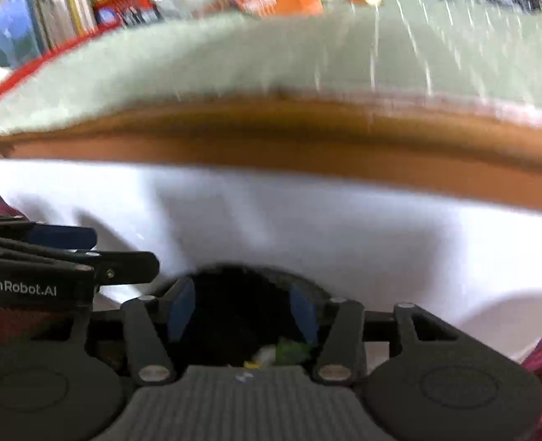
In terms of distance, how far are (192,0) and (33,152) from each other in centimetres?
30.8

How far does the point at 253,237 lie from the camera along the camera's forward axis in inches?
13.25

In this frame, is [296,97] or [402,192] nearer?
[296,97]

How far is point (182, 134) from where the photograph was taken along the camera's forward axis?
21.5cm

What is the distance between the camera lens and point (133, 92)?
204mm

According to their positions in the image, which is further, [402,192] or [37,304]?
[402,192]

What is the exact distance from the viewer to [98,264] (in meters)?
0.142

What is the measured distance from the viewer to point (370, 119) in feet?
0.490

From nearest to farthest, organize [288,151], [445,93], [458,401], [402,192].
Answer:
[458,401]
[445,93]
[288,151]
[402,192]

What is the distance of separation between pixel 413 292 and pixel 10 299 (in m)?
0.347

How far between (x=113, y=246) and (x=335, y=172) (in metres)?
0.456

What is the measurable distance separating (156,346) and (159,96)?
17.1cm

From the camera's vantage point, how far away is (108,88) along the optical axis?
0.761 ft

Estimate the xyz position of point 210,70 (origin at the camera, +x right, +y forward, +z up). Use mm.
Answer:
(-40, 194, 104)

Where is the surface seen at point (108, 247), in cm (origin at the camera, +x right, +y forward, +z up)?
(-30.8, 53.0, -5.5)

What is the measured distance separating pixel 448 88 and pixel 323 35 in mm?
133

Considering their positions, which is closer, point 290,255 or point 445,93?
point 445,93

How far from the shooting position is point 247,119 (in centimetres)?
17.5

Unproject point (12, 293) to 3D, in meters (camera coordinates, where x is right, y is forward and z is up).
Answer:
(-0.095, 0.083, -0.029)

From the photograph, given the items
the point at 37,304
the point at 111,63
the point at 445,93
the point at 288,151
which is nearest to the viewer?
the point at 37,304

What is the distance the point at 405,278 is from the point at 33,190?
65.4 cm

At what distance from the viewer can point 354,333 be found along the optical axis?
0.074m

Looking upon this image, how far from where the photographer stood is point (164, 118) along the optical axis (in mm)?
195
